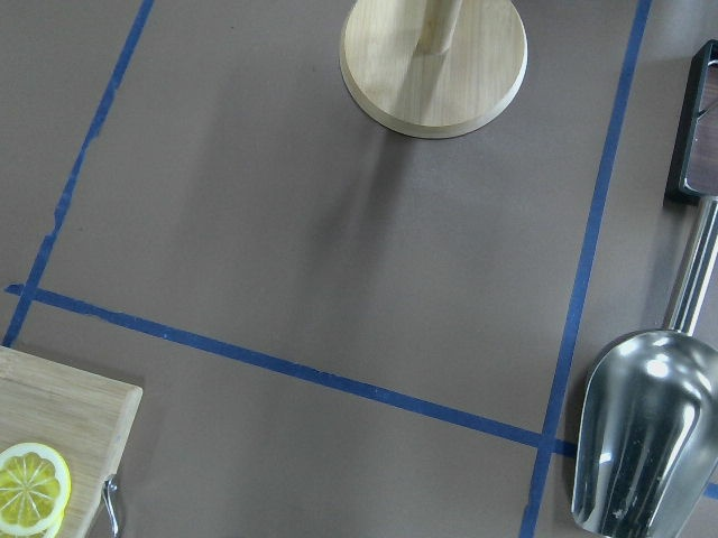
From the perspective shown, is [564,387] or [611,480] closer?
[611,480]

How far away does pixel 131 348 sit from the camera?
1.264 feet

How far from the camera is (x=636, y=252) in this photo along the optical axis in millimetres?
392

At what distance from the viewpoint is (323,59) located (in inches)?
16.79

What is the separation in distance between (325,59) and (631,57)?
0.817 ft

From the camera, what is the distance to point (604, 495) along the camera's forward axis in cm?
34.6

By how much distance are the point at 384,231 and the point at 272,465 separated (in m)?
0.189

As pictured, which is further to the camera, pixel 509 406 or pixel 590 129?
pixel 590 129

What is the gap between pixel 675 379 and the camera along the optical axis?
339 millimetres

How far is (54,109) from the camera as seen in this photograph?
422 mm

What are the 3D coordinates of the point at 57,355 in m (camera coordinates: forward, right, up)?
(0.385, -0.225, -0.066)

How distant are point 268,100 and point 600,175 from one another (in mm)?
269

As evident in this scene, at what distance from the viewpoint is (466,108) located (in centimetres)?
40.6

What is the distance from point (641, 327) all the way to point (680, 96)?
0.191 meters

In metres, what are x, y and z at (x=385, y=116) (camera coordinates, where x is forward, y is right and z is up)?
(0.408, 0.020, 0.119)

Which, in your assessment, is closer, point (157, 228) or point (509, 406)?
point (509, 406)

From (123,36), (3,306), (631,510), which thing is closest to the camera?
(631,510)

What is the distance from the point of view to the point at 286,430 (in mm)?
372

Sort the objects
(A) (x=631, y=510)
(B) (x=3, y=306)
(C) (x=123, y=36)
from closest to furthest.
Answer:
(A) (x=631, y=510), (B) (x=3, y=306), (C) (x=123, y=36)

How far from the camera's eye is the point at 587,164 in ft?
1.331

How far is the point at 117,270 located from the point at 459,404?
0.275 m

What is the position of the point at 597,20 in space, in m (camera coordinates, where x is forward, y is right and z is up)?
(0.429, 0.196, 0.205)
